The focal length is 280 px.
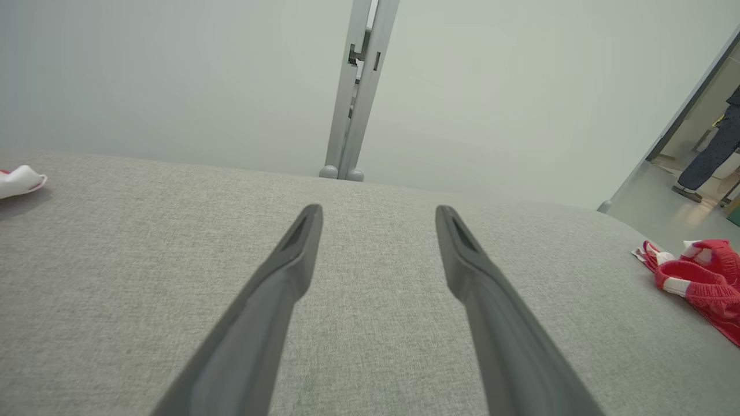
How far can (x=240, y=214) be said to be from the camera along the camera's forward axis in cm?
25.3

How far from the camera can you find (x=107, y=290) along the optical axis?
16.5cm

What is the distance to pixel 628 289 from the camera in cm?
30.7

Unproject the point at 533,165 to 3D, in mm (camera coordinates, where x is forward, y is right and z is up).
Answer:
(807, 475, 97)

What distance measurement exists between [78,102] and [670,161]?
4.659m

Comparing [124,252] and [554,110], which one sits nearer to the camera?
[124,252]

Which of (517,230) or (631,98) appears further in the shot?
(631,98)

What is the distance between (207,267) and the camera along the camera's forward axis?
7.76 inches

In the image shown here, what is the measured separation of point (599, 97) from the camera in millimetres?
724

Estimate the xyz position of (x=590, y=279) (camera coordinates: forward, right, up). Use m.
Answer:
(0.303, 0.244, -0.090)

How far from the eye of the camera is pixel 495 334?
0.061 m

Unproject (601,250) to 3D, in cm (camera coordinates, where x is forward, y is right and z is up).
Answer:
(37.4, 31.7, -7.1)

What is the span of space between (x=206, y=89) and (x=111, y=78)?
15.3 cm

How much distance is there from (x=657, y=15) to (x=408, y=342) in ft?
3.173

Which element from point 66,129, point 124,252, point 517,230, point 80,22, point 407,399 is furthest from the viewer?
point 66,129

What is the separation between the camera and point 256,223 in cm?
24.8

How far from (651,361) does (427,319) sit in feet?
0.678

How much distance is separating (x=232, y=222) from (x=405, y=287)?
0.513 ft

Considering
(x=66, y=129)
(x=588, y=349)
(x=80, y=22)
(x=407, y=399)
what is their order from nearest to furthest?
(x=407, y=399) → (x=588, y=349) → (x=80, y=22) → (x=66, y=129)

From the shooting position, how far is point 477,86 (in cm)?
63.1

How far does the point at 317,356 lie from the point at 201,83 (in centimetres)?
53.2

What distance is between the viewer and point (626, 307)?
277 mm

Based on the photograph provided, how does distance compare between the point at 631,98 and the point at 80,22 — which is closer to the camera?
the point at 80,22
